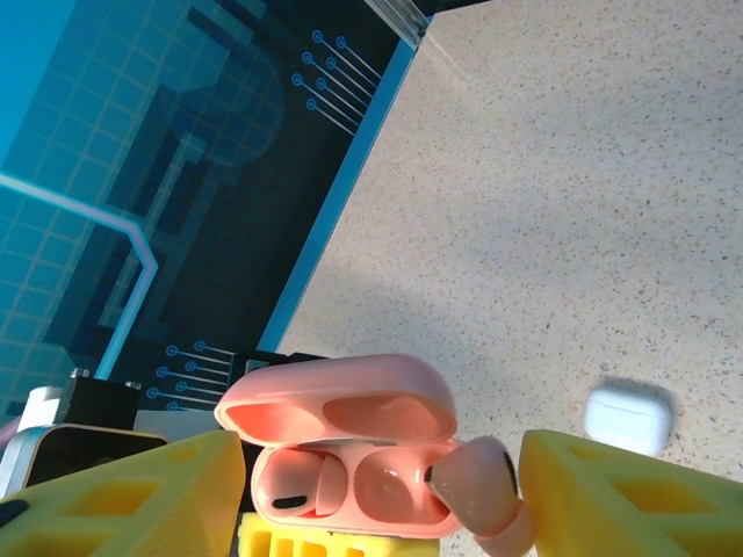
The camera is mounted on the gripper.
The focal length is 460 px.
[request] A bar sliding in from the left side of the image would reach which one last, the loose earbud near (476, 489) or the seated earbud near (291, 489)?
[reply] the loose earbud
[request] To switch this shot from landscape to portrait, suppose you rotate it a quarter turn to the right, clockwise. Would the loose earbud near (476, 489) then sit below or above the seated earbud near (291, 489)?
[reply] below
